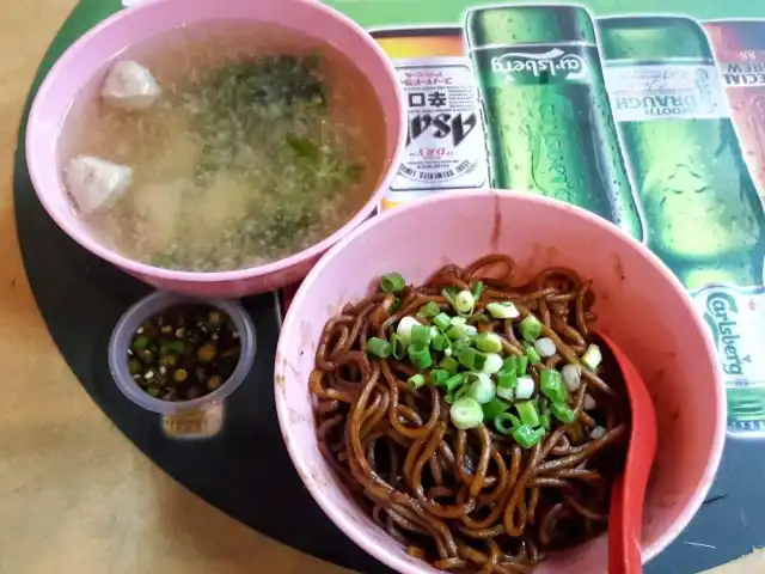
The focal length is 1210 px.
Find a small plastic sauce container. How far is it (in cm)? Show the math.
Pixel: (195, 408)
Endpoints: (135, 304), (221, 427)
Span in the image = √((221 - 135)² + (427 - 304)²) = 150 px
Actual span ≈ 5.8 cm
Depth = focal length · actual span / span in the image = 1210 · 5.8 / 150 = 46.8 cm
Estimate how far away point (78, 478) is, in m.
0.462
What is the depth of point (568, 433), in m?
0.430
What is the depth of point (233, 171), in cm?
49.6
